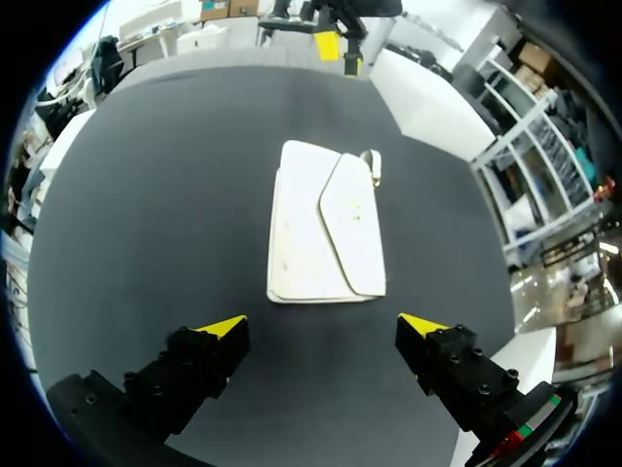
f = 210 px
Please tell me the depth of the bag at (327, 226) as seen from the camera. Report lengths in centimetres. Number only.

21.9

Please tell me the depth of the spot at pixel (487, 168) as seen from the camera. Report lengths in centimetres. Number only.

200.2

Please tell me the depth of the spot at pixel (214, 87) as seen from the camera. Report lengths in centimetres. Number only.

35.2

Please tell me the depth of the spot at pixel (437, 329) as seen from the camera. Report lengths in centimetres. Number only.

8.0

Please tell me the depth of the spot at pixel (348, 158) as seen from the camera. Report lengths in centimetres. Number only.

27.0

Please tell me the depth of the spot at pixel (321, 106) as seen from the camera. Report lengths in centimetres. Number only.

40.2

